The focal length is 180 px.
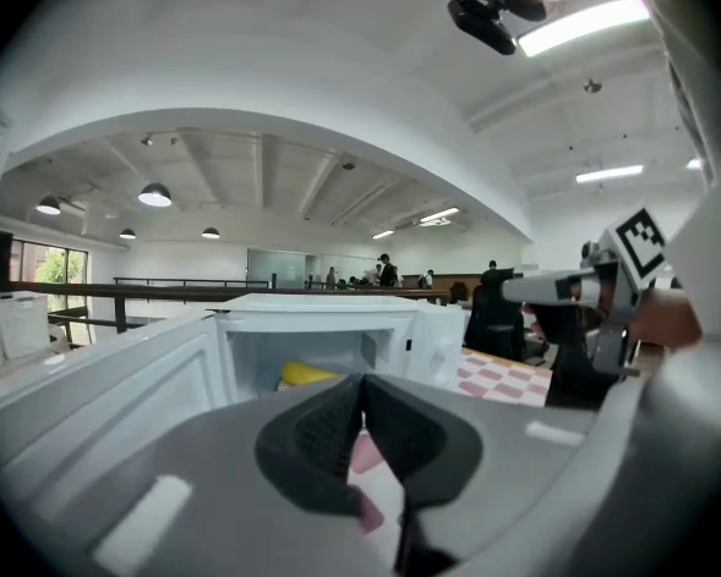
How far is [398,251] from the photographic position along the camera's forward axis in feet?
16.743

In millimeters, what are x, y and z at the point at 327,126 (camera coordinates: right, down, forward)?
(-230, -1157, 1038)

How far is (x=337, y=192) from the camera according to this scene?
377.4 cm

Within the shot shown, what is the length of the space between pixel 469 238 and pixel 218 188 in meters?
6.069

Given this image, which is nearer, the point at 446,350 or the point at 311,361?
the point at 446,350

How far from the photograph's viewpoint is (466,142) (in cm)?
187.4

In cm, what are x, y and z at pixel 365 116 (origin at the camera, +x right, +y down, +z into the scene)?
(4.9, -141.7, 117.6)

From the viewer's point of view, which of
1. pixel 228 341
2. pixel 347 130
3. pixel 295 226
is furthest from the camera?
pixel 295 226

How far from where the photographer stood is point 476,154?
1.979 meters

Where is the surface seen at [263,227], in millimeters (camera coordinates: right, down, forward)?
(-2500, -1566, 4282)

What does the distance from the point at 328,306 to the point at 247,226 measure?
16.369ft

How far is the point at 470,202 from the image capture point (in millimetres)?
2049

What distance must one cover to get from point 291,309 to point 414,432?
0.755 feet

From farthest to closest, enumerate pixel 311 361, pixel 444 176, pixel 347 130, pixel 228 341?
pixel 444 176 → pixel 347 130 → pixel 311 361 → pixel 228 341

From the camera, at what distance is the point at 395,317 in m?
0.323

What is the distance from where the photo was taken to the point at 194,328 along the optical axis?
165 mm

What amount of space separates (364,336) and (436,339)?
0.682 feet

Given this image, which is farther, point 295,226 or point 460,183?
point 295,226

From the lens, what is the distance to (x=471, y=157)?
1921 millimetres

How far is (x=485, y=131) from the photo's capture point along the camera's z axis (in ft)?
6.374

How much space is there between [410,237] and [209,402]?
5385mm

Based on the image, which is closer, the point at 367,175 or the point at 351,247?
the point at 367,175

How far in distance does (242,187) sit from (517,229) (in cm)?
548.0
